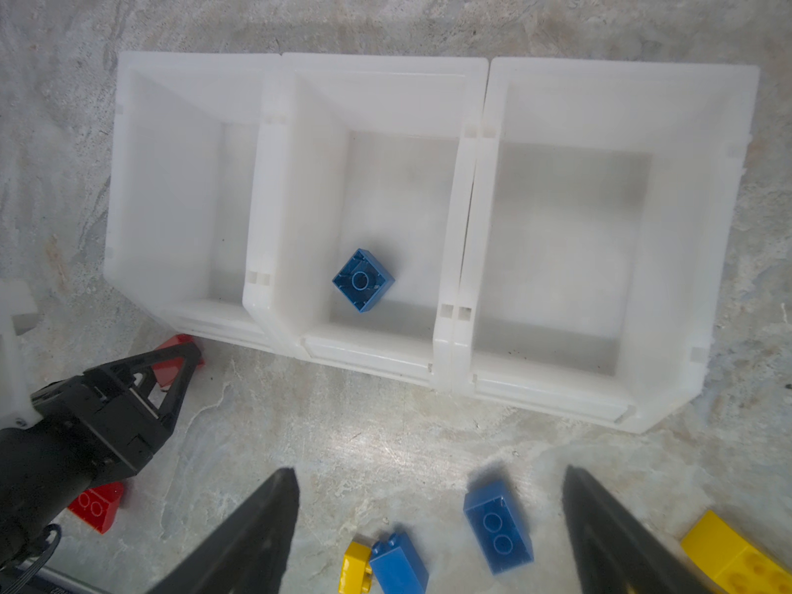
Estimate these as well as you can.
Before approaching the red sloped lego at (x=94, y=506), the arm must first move 316 mm to the left and 218 mm down.
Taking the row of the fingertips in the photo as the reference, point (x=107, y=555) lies below it.
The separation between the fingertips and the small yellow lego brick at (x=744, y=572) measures 248 mm.
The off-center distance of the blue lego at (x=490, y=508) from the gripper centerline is 43 mm to the right.
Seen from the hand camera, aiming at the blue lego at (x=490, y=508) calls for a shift down.
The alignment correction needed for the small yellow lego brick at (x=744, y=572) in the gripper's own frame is 195 mm to the right and 146 mm down.
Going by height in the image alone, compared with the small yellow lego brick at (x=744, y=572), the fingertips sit higher.
